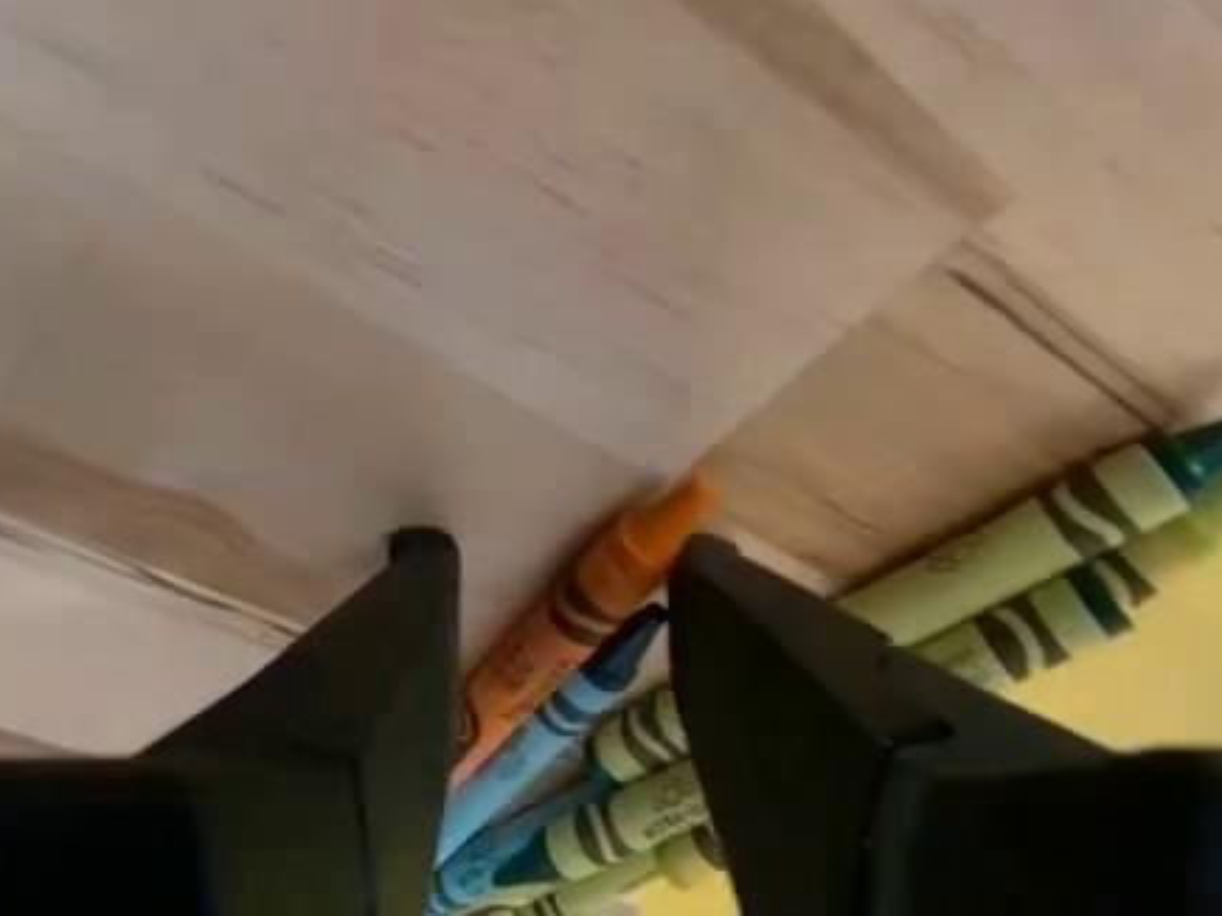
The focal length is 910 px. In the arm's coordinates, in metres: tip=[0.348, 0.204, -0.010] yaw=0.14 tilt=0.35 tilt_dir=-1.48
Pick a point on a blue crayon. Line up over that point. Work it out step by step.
Blue crayon: pixel (599, 681)
Where the gripper would land: (569, 566)
Error right in the image: about 0.003 m
Error up in the image: about -0.007 m
Image right, in the arm's axes = (cos(yaw), sin(yaw)) = (cos(0.14), sin(0.14)) = (0.990, 0.140)
Image up, in the arm's axes = (-sin(yaw), cos(yaw)) = (-0.140, 0.990)
Move = error right * image right + error up * image up = 0.003 * (0.990, 0.140) + (-0.007) * (-0.140, 0.990) = (0.004, -0.007) m
Target = tip + move = (0.348, 0.204) + (0.004, -0.007) = (0.352, 0.197) m
Length of the move = sqrt(0.004^2 + (-0.007)^2) = 0.008 m
Lined up before the move (within 0.02 m)? 0.008 < 0.02, so yes
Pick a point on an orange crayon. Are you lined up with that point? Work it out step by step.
Orange crayon: pixel (608, 588)
Where the gripper would land: (569, 566)
Error right in the image: about 0.004 m
Error up in the image: about 0.005 m (measured parallel to the ground, though from here the point appears below the landing spot)
Image right, in the arm's axes = (cos(yaw), sin(yaw)) = (cos(0.14), sin(0.14)) = (0.990, 0.140)
Image up, in the arm's axes = (-sin(yaw), cos(yaw)) = (-0.140, 0.990)
Move = error right * image right + error up * image up = 0.004 * (0.990, 0.140) + 0.005 * (-0.140, 0.990) = (0.003, 0.006) m
Target = tip + move = (0.348, 0.204) + (0.003, 0.006) = (0.351, 0.210) m
Length of the move = sqrt(0.003^2 + 0.006^2) = 0.007 m
Lined up (within 0.02 m)? 0.007 < 0.02, so yes
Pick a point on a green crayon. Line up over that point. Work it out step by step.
Green crayon: pixel (1130, 493)
Where the gripper would land: (569, 566)
Error right in the image: about 0.059 m
Error up in the image: about 0.016 m
Image right, in the arm's axes = (cos(yaw), sin(yaw)) = (cos(0.14), sin(0.14)) = (0.990, 0.140)
Image up, in the arm's axes = (-sin(yaw), cos(yaw)) = (-0.140, 0.990)
Move = error right * image right + error up * image up = 0.059 * (0.990, 0.140) + 0.016 * (-0.140, 0.990) = (0.056, 0.024) m
Target = tip + move = (0.348, 0.204) + (0.056, 0.024) = (0.404, 0.228) m
Length of the move = sqrt(0.056^2 + 0.024^2) = 0.061 m
Lined up before the move (within 0.02 m)? 0.061 >= 0.02, so no
